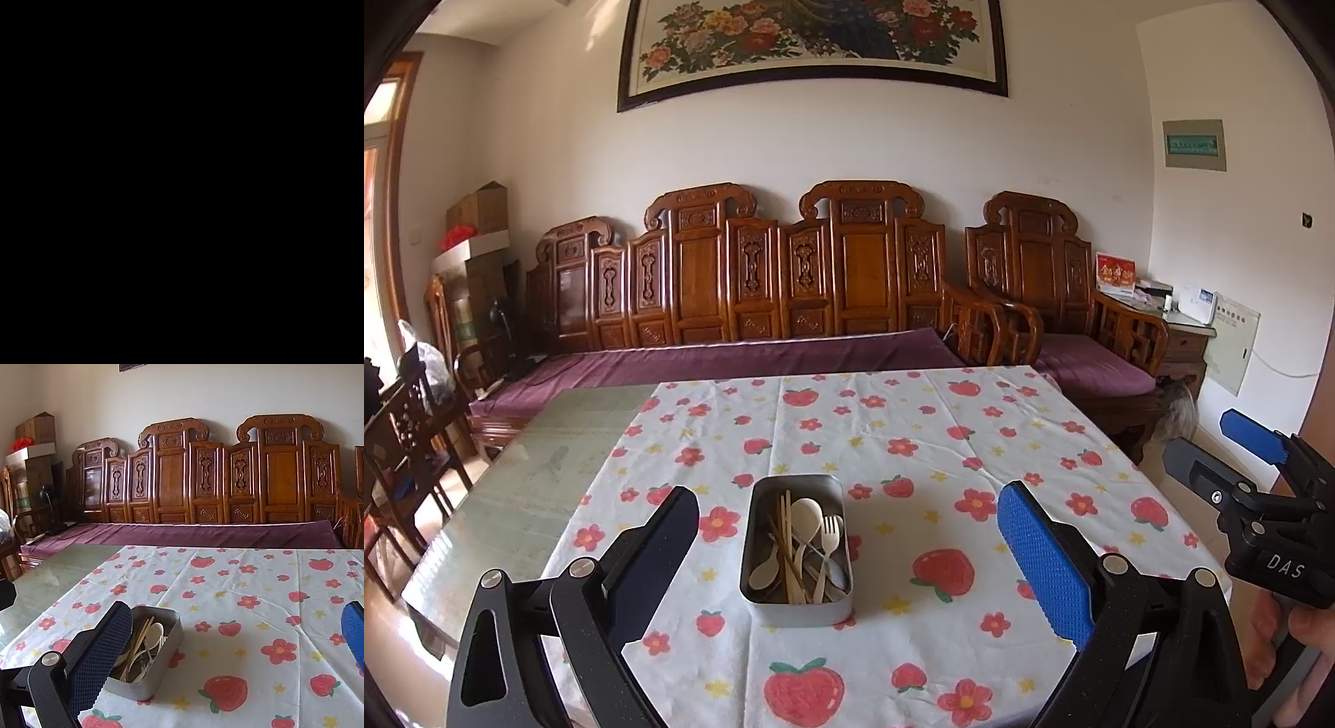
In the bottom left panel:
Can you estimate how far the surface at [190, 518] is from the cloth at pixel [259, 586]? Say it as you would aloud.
one hundred three centimetres
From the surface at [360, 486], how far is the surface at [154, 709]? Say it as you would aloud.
one hundred forty-seven centimetres
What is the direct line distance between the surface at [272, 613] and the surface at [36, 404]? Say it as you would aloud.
two hundred seventy-nine centimetres
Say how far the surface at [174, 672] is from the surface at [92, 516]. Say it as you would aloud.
one hundred seventy-seven centimetres
